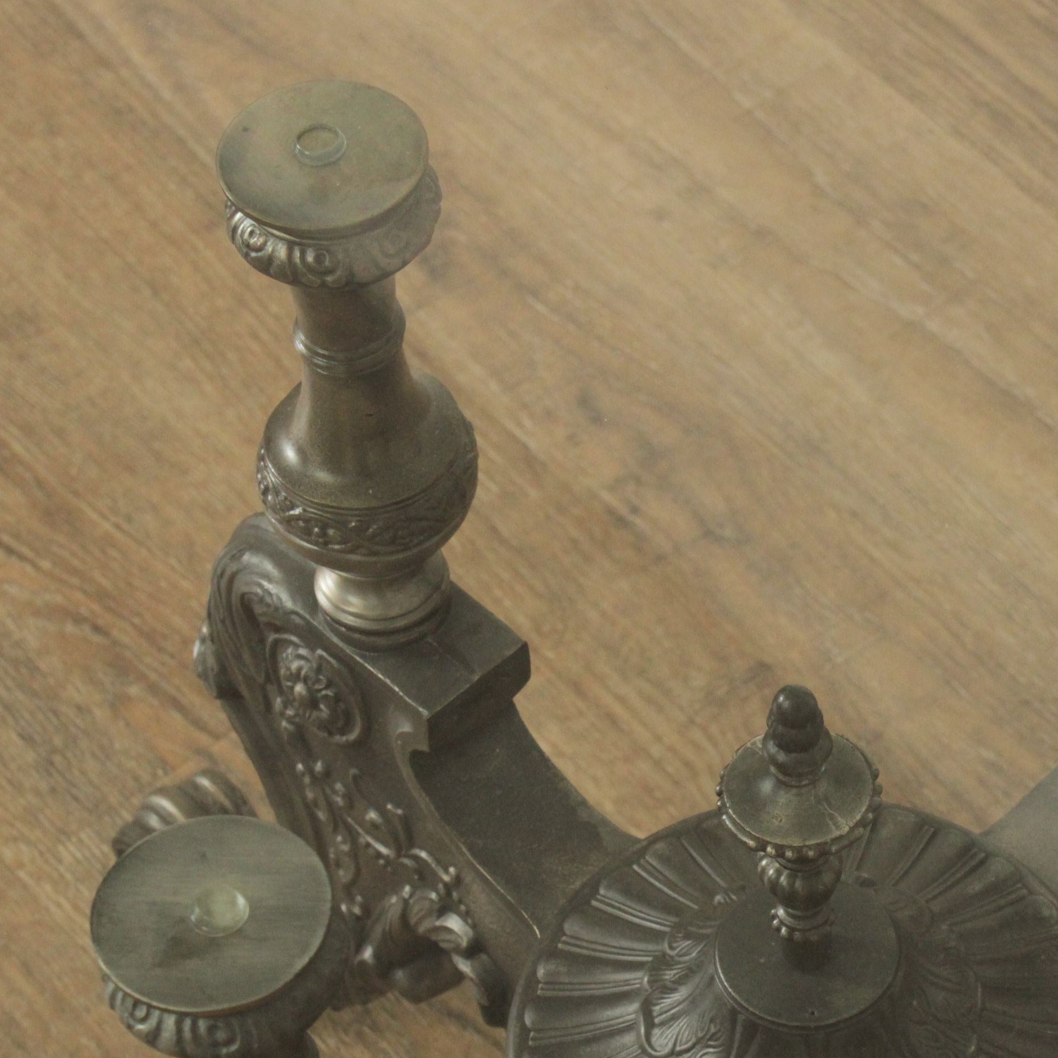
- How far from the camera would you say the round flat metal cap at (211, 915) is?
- ~1.56 metres.
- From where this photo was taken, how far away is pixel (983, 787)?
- ~2.16 metres.
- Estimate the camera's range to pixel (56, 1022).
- ~2.09 metres.
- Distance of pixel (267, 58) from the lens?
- ~2.44 metres.
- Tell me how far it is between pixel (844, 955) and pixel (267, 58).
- ~0.87 metres.
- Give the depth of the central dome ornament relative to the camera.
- ~1.74 metres.
